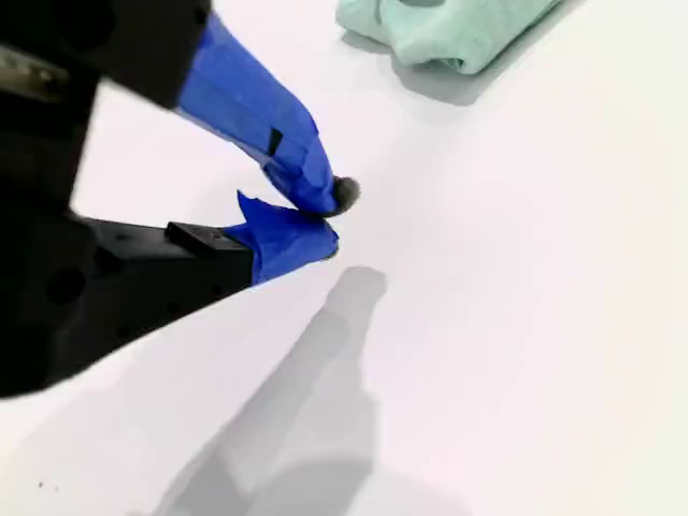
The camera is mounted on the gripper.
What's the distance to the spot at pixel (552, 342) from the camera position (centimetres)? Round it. The spot at pixel (552, 342) sits about 10 centimetres away.
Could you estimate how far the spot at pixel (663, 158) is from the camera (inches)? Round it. Looks like 4 inches.
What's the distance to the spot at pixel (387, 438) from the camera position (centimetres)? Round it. 10 centimetres or so.
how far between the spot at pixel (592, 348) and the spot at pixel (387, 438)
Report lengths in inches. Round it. About 2 inches.
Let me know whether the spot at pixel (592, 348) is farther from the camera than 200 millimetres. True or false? False.
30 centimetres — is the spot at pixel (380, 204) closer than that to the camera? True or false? True.
